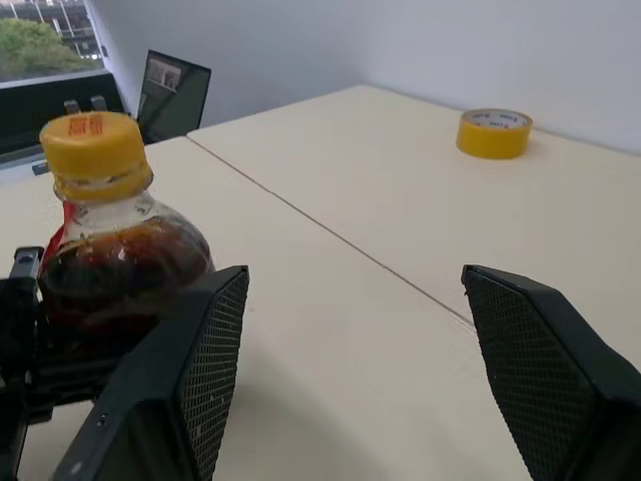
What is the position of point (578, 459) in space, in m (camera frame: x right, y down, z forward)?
(0.041, 0.035, 0.062)

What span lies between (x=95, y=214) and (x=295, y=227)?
10.60 inches

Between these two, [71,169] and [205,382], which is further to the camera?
[71,169]

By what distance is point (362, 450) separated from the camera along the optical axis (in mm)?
216

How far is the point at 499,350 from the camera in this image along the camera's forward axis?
0.085 m

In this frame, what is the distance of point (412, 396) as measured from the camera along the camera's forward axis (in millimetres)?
242

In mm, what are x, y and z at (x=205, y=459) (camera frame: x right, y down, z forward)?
(-20, 39, 69)

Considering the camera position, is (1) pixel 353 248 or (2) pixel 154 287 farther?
(1) pixel 353 248

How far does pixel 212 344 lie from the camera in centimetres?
7.4

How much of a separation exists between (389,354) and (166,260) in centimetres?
17.4

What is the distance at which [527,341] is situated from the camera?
0.244 feet

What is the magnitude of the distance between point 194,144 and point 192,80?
12.93 inches

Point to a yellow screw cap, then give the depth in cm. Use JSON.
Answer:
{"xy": [96, 151], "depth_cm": 12.3}

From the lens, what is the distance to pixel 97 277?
14.1 centimetres

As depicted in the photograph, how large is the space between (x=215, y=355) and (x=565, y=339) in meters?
0.062

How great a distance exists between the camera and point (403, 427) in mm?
226

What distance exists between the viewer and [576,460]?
0.205 feet

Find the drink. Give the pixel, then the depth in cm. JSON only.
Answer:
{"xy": [120, 270], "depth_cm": 14.3}

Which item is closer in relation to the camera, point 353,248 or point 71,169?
point 71,169
